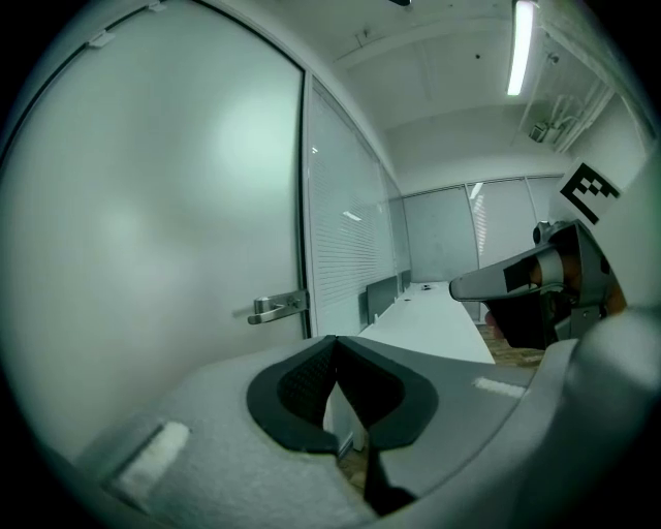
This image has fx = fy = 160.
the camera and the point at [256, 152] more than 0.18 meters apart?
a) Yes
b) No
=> a
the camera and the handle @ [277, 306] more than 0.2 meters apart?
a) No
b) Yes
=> b
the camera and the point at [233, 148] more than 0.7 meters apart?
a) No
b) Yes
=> a
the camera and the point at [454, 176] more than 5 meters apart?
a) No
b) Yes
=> a
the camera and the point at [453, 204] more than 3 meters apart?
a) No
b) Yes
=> a
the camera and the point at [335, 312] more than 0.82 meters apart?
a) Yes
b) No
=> b
